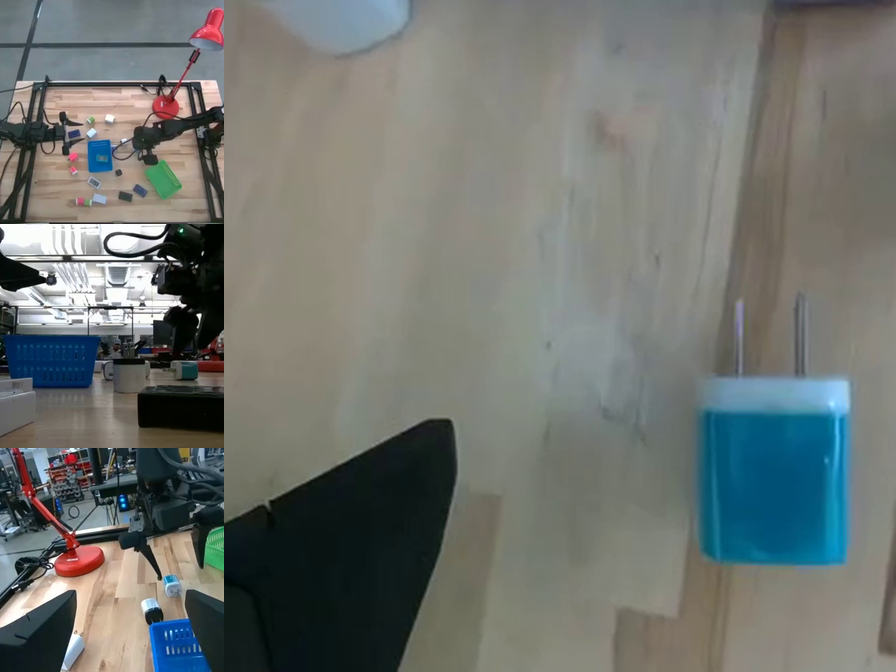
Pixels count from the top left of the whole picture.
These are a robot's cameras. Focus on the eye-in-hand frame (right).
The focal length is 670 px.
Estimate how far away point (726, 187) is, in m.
0.16
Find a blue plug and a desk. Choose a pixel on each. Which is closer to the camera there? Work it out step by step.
Blue plug: at (776, 474), depth ≈ 12.9 cm
Desk: at (534, 265), depth ≈ 16.7 cm
Compare the depths: 12.9 < 16.7
Answer: blue plug
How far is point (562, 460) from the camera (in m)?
0.16
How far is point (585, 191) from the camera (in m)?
0.17
